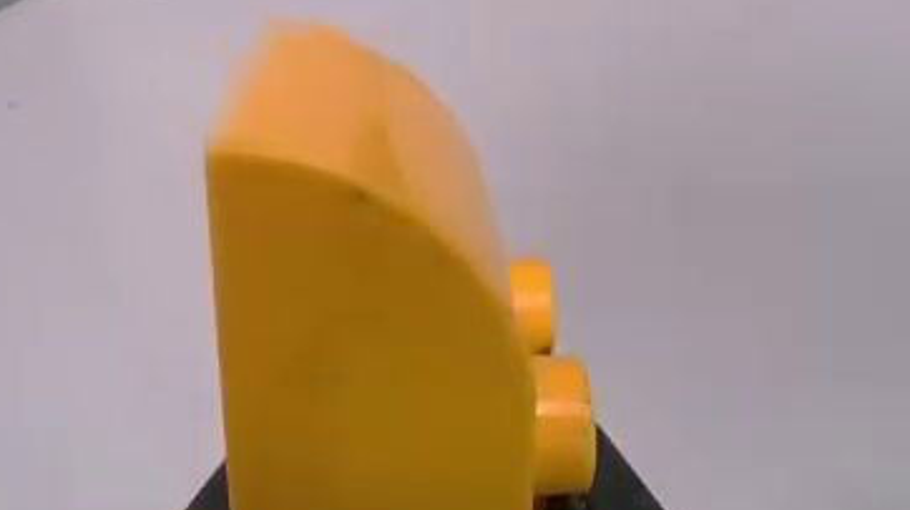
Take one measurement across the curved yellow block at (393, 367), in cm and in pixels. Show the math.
Actual size ≈ 1.9 cm
Edge pixels: (221, 379), (530, 358)
Size in the image = √((530 − 221)² + (379 − 358)²) = 310 px
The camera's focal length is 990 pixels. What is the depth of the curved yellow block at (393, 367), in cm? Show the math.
Distance = focal length × actual size / size in the image = 990 × 1.9 / 310 = 6.1 cm
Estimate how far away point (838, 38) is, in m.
0.39
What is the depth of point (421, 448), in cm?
6.0
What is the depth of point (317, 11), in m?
0.41
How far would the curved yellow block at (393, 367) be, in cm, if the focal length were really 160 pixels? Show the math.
Distance = focal length × actual size / size in the image = 160 × 1.9 / 310 = 1.0 cm
